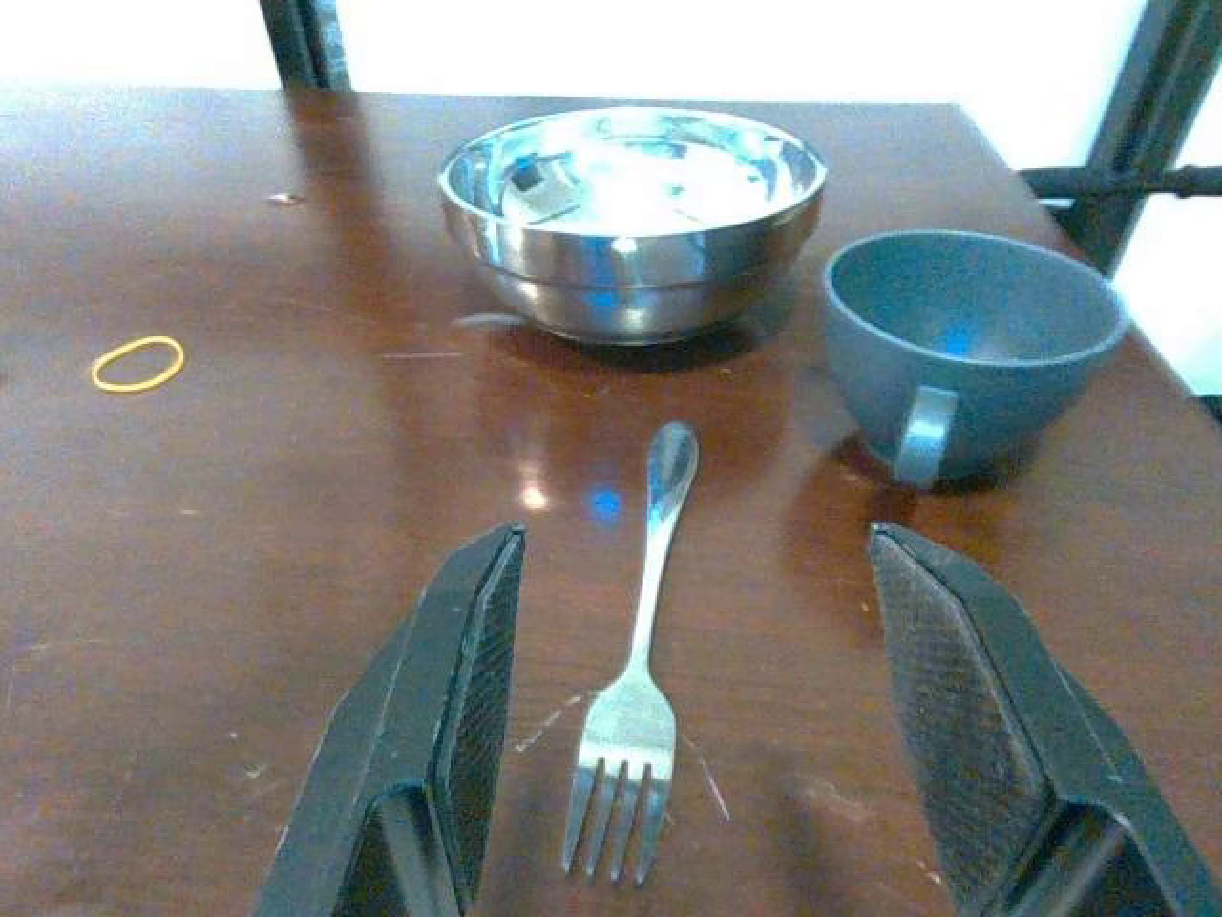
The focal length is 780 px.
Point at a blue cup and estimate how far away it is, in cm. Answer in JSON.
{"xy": [965, 335], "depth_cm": 31.6}
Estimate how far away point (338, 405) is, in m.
0.333
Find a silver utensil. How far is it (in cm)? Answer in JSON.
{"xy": [625, 755], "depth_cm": 20.6}
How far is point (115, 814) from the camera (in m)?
0.197
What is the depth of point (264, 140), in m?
0.603
